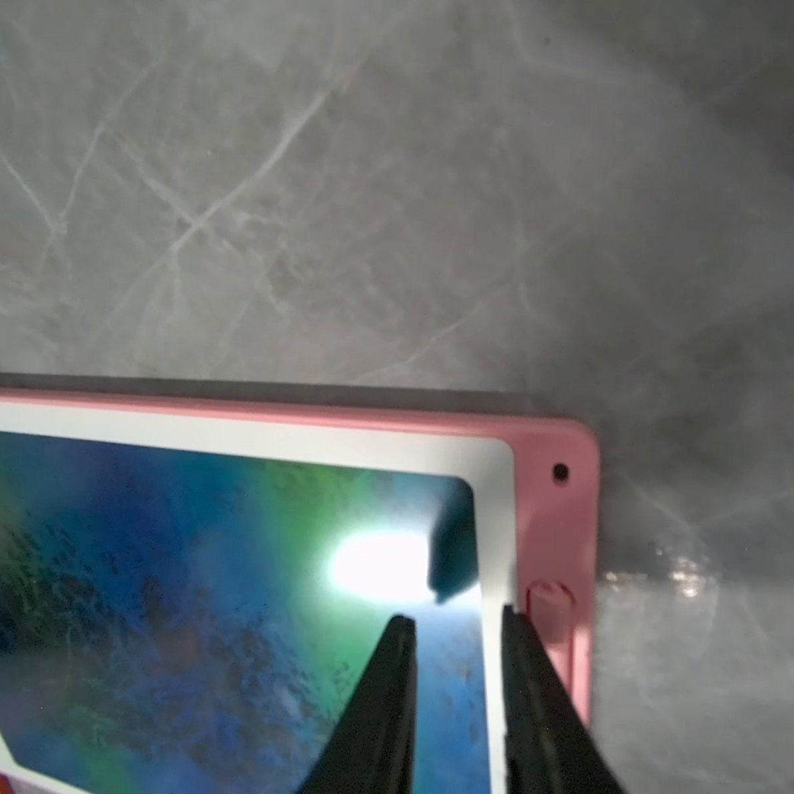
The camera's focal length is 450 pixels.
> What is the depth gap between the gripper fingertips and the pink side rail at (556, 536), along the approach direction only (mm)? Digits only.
7
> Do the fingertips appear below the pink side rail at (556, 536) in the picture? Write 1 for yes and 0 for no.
1
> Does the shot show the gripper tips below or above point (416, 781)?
above
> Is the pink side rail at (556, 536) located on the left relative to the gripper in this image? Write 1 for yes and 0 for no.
0
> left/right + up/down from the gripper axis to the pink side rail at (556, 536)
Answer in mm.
right 25, up 22
